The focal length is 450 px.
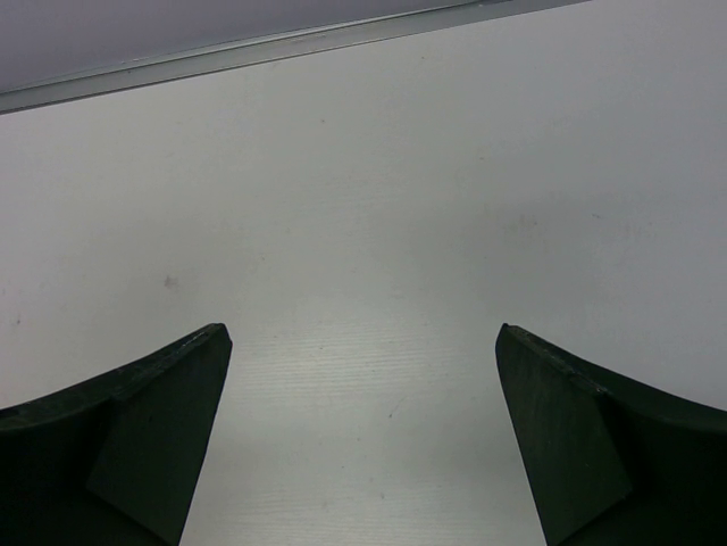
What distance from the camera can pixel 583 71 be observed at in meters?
0.454

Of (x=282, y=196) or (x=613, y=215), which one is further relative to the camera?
(x=282, y=196)

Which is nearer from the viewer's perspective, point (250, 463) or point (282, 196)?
point (250, 463)

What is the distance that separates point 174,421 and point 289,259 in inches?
14.09

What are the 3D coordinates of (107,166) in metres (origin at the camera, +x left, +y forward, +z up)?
(0.304, 0.535, 0.126)

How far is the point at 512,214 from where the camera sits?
43.2 centimetres

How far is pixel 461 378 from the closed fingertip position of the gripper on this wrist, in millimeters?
282

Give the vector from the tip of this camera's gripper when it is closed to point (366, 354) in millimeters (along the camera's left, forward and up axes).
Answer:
(-6, 276, -58)

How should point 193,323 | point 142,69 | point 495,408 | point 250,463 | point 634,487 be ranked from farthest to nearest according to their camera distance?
point 142,69 > point 193,323 > point 250,463 > point 495,408 > point 634,487

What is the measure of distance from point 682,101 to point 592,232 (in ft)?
0.524

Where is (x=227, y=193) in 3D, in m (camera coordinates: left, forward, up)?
(0.146, 0.495, 0.085)

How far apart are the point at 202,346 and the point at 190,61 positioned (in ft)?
1.754

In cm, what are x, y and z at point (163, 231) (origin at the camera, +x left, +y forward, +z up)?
(22.0, 49.8, 4.4)

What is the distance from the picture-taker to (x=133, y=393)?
0.091 m

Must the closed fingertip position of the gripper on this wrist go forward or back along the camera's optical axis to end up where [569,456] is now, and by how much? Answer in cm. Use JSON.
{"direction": "back", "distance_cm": 5.5}

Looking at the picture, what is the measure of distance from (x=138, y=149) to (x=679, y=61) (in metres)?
0.593

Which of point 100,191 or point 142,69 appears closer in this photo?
point 100,191

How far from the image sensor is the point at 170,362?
10.9cm

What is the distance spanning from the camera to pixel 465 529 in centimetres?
37.4

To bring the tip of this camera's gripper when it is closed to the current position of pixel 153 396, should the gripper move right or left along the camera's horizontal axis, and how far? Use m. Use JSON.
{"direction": "left", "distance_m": 0.046}

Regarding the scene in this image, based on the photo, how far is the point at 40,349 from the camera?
491mm

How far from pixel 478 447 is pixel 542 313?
132 millimetres

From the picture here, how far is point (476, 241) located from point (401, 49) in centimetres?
23.9

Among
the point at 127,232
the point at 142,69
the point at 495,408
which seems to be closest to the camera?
the point at 495,408

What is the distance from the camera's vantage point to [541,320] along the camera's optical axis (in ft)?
1.324

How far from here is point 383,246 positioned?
448 millimetres

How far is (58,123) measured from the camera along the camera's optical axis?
565mm
